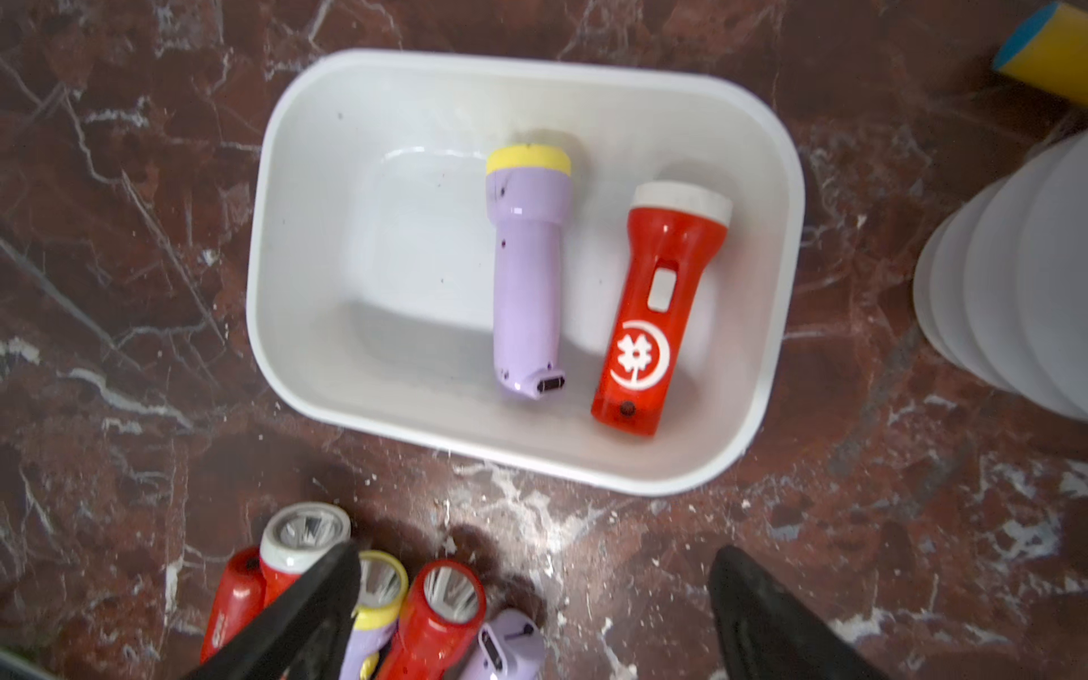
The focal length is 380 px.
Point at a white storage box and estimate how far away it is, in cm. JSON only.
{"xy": [368, 303], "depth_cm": 24.9}
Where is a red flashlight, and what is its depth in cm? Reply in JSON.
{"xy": [678, 218], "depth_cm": 17.5}
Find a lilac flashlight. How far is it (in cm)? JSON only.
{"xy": [530, 168], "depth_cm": 19.0}
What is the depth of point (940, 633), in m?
0.209
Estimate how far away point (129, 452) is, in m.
0.288
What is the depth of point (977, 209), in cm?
17.1
